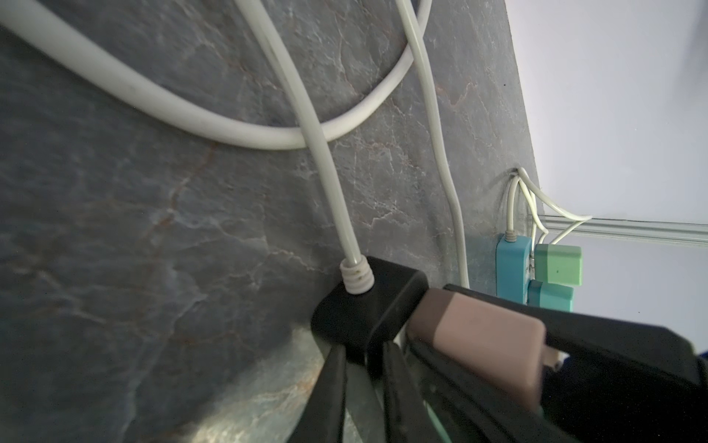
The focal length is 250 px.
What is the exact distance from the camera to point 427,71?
13.4 centimetres

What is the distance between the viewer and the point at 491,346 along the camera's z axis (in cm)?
8.6

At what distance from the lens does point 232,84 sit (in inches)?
3.10

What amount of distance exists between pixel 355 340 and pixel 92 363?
7.1cm

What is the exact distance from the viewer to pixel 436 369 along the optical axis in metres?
0.089

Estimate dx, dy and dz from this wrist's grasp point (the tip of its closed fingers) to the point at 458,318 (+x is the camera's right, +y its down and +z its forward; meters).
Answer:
(0.040, -0.014, 0.005)

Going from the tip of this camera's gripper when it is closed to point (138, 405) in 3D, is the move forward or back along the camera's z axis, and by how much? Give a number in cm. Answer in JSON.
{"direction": "back", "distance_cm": 2.7}

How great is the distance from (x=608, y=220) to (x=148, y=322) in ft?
2.966

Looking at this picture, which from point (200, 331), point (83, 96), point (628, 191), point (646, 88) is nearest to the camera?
point (83, 96)

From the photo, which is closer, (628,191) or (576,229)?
(628,191)

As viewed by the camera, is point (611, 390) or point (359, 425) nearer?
point (611, 390)

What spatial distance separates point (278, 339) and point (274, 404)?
0.97 inches

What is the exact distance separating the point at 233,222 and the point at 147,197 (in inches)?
0.91

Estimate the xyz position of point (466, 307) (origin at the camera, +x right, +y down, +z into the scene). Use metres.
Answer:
(0.044, 0.034, 0.101)

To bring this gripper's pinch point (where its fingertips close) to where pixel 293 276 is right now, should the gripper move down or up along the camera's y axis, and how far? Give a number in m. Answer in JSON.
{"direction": "up", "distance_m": 0.029}

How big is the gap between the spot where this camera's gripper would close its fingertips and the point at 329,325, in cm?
1.6

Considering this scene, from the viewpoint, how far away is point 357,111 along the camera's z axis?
0.112 metres

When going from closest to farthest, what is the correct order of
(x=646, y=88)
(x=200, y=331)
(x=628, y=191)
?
(x=200, y=331) < (x=646, y=88) < (x=628, y=191)

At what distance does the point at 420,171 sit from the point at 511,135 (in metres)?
0.243

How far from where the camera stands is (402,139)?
14.9cm

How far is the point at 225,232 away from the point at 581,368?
0.144 metres

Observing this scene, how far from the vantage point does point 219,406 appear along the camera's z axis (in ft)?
0.272

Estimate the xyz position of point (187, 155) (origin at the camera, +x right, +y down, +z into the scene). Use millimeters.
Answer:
(-49, -17, 72)

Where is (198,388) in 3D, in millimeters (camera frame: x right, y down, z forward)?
(-50, 50, 78)

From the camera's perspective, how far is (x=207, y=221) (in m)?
0.076

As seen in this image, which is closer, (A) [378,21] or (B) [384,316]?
(B) [384,316]

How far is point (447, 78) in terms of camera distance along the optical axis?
185 mm
